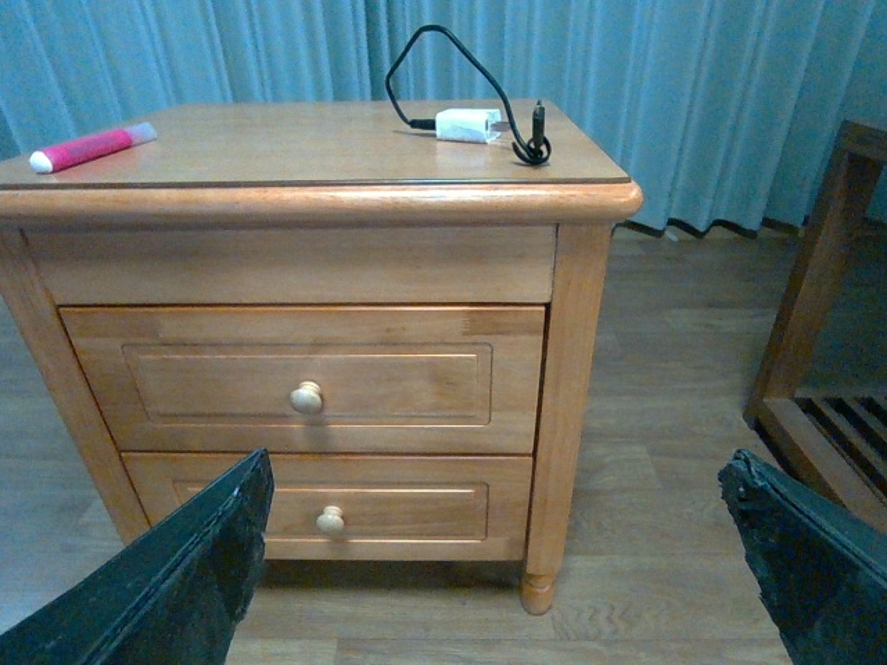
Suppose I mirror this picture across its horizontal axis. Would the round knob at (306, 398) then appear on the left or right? left
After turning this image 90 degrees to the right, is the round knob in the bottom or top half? top
